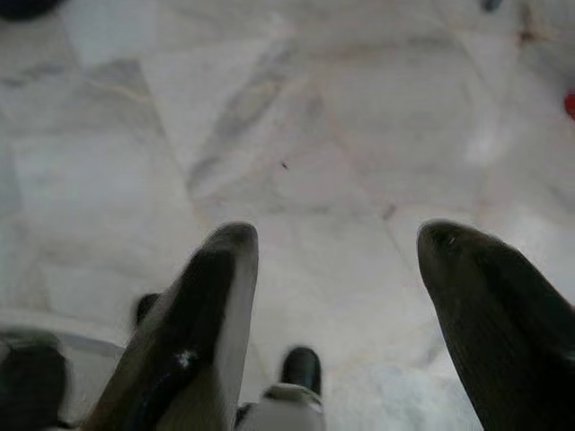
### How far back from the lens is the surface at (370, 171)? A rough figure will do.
71 centimetres

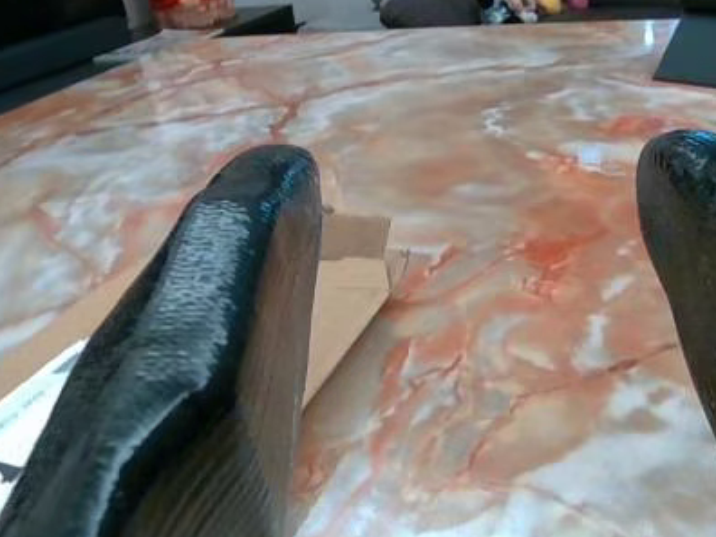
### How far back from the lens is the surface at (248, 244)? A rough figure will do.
7 centimetres

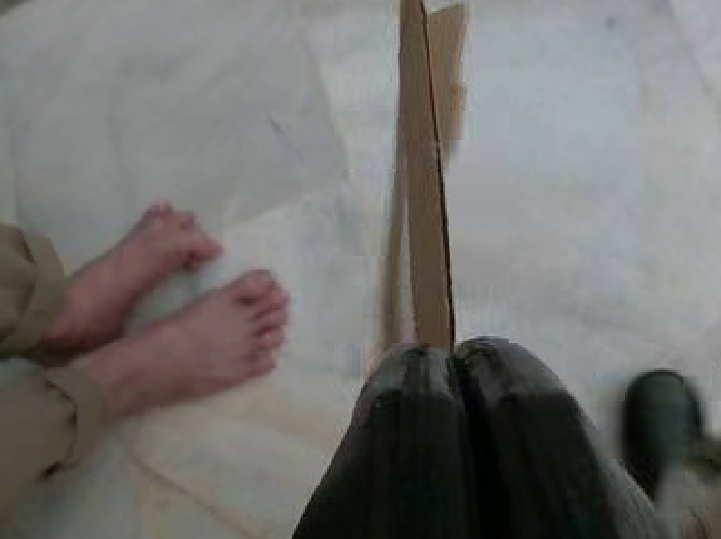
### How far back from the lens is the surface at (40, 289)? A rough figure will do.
64 centimetres

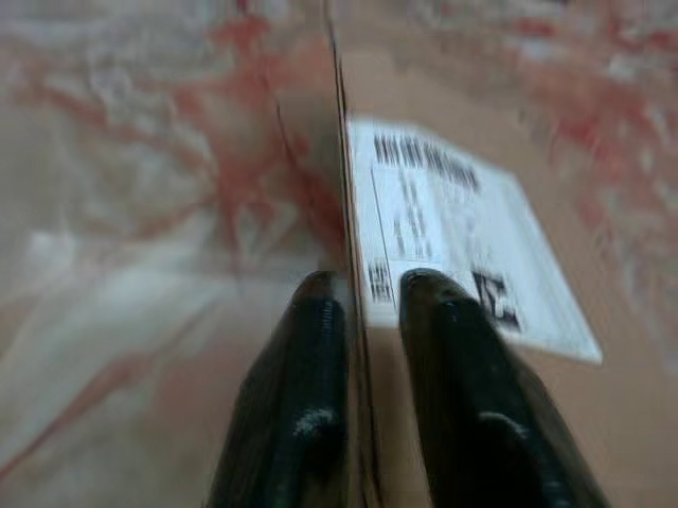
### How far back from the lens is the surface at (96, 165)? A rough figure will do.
21 centimetres

